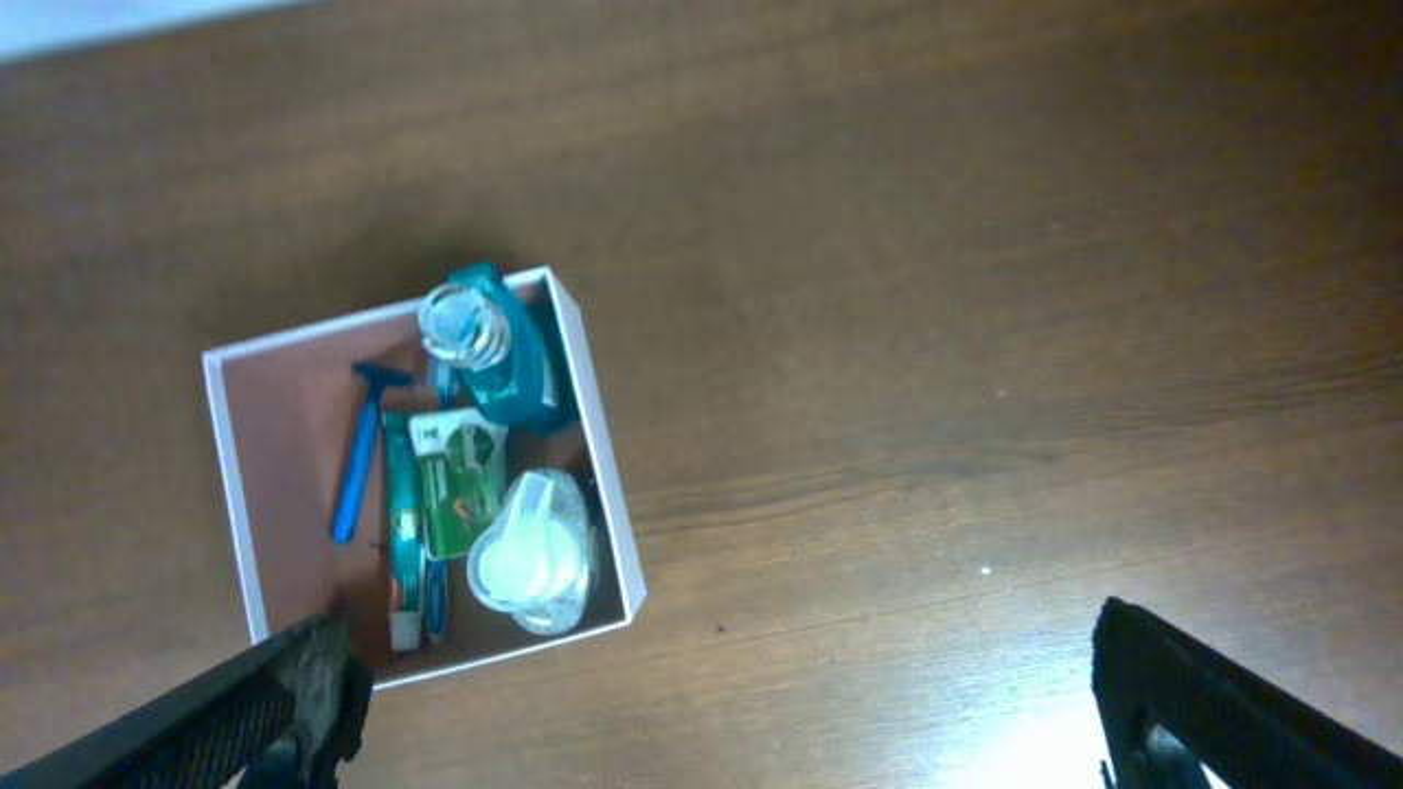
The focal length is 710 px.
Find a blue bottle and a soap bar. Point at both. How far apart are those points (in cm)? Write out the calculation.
Blue bottle: at (478, 329), depth ≈ 30.0 cm
Soap bar: at (454, 439), depth ≈ 42.6 cm
Offset across the image ≈ 7.6 cm
Depth offset = 42.6 - 30.0 = 12.6 cm
Distance = √(offset across the image² + depth offset²) = √(7.6² + 12.6²) = 14.7 cm
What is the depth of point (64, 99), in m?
0.495
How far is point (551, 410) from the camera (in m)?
0.391
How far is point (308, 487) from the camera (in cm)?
44.6
